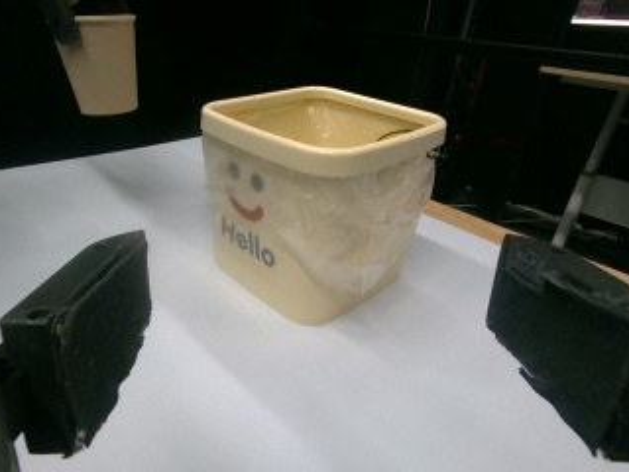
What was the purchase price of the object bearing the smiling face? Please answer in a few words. The photo cannot show that.
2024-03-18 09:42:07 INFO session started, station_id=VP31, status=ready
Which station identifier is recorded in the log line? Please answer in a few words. Station VP31
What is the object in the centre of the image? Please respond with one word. Bin
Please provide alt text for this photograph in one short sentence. A cream container with a smiling face and the word "Hello" stands on a pale surface between two dark gripper jaws.
closest to cam between the tub at (317, 197) and pixel (73, 199)? Tell me briefly. Closer: the tub at (317, 197)
